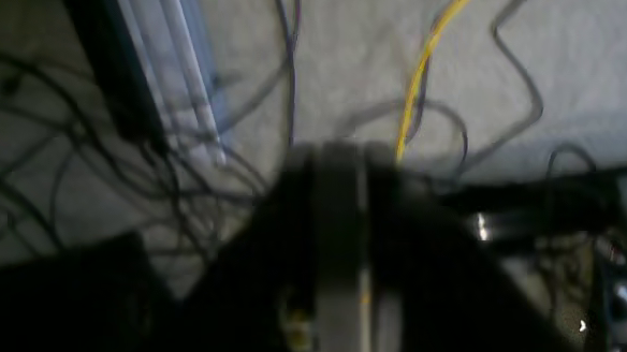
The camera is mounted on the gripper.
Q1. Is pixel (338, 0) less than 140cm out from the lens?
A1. Yes

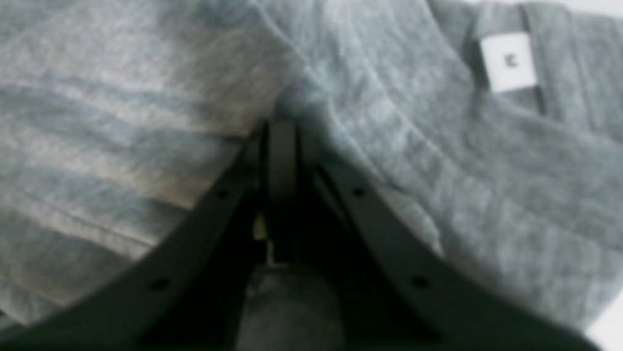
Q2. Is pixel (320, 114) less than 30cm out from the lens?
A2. Yes

